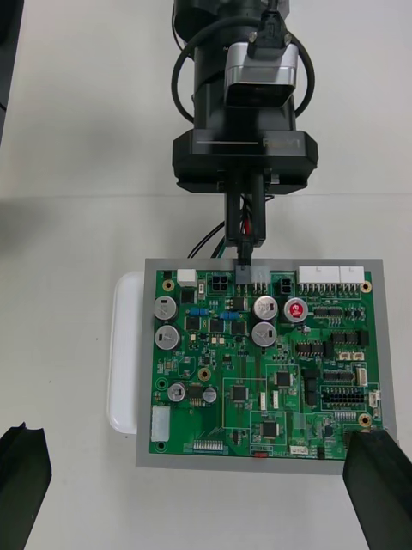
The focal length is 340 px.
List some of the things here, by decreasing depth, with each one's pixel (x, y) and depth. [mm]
white plastic tray: [126, 325]; 309 mm
green circuit board: [279, 367]; 255 mm
gray rectangular tray: [144, 458]; 247 mm

